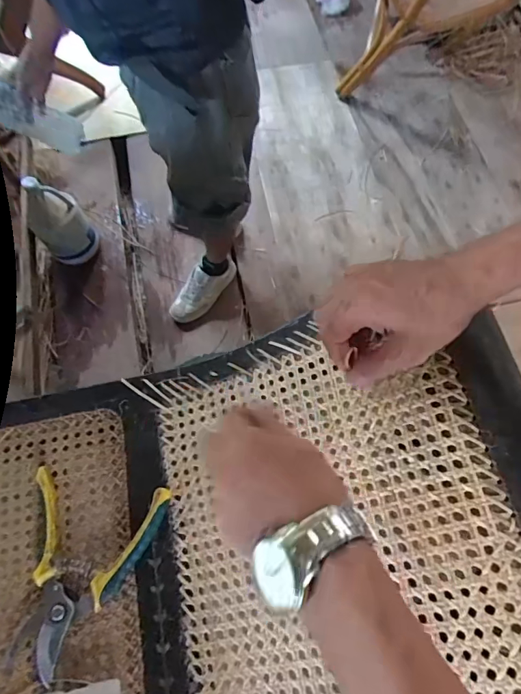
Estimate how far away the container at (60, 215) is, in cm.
135.9
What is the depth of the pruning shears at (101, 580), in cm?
43.7
